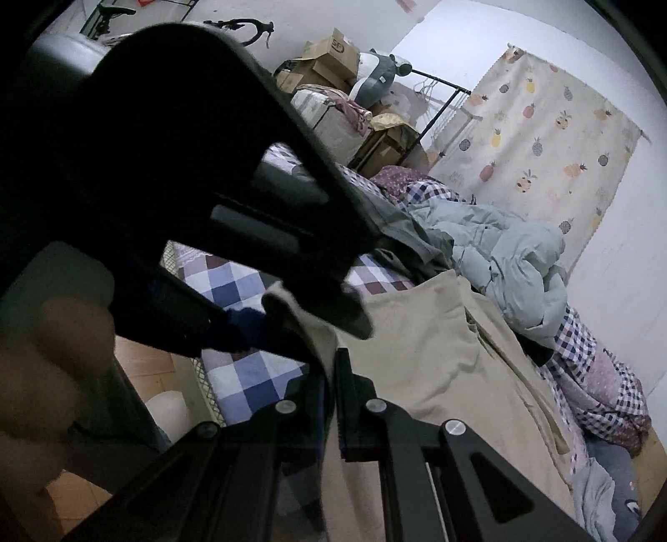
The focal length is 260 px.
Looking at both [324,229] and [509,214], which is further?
[509,214]

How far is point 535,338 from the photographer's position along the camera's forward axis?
20.80 inches

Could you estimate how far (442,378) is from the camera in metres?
0.201

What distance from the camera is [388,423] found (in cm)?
6.7

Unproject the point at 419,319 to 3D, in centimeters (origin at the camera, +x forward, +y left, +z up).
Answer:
(24.8, -9.2, -3.1)

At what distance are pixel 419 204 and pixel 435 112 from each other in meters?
1.052

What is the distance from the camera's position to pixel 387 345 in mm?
207

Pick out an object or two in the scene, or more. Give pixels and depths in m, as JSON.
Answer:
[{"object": "beige garment", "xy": [421, 346], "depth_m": 0.222}, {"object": "pale blue padded jacket", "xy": [509, 259], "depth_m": 0.574}, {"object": "rack", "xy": [440, 114], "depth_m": 1.312}]

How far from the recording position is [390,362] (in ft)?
0.643

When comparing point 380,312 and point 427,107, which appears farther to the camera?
point 427,107

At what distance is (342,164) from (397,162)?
366 mm

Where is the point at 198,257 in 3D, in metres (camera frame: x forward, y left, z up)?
(0.234, 0.131, 0.032)

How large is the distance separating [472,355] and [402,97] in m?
1.842

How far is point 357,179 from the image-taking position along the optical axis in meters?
0.868

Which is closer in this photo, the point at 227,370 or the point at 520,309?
the point at 227,370

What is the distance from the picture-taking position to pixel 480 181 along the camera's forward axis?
1238 mm

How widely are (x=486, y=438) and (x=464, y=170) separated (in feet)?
5.195

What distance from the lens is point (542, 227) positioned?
60.0cm
